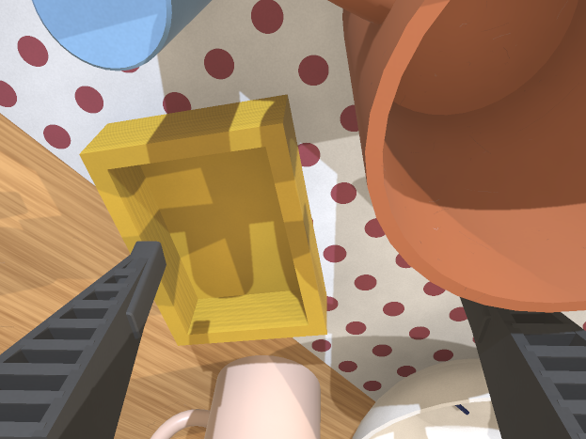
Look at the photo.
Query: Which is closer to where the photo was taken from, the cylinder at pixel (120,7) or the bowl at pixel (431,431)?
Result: the cylinder
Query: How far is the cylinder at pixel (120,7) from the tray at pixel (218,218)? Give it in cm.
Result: 12.8 centimetres
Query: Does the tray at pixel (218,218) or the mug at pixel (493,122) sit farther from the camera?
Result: the tray
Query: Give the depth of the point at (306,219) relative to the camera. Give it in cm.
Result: 19.2 centimetres
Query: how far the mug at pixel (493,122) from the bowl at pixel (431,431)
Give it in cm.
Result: 23.7 centimetres
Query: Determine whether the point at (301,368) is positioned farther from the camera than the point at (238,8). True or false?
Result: true
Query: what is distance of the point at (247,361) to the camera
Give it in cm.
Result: 28.0 centimetres
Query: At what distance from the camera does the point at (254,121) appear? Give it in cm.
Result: 16.2 centimetres
